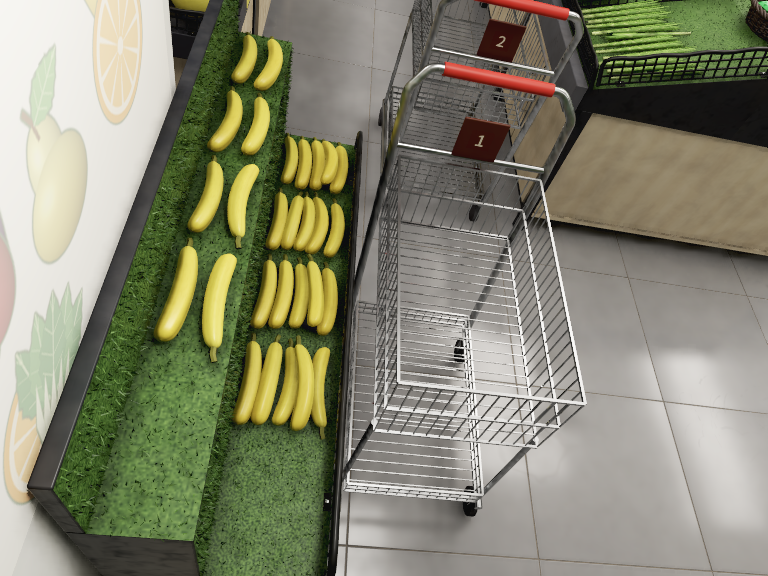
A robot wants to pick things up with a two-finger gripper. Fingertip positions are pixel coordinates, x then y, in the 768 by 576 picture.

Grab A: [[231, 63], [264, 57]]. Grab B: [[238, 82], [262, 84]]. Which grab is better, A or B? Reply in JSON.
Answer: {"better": "A", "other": "finger_hits_object"}

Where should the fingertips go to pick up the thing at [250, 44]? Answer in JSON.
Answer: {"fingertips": [[236, 60], [260, 65]]}

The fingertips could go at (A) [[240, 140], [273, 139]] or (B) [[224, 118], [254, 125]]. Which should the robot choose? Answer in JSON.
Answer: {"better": "A", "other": "finger_hits_object"}

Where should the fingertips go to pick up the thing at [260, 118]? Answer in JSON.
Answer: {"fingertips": [[247, 127], [273, 132]]}

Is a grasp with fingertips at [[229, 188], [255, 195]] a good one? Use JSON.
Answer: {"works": true}

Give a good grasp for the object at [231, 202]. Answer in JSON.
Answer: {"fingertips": [[224, 206], [249, 209]]}

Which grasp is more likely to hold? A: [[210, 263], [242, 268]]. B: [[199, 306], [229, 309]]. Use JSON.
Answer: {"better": "B", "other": "off_balance"}

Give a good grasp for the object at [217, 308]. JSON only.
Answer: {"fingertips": [[196, 306], [231, 310]]}

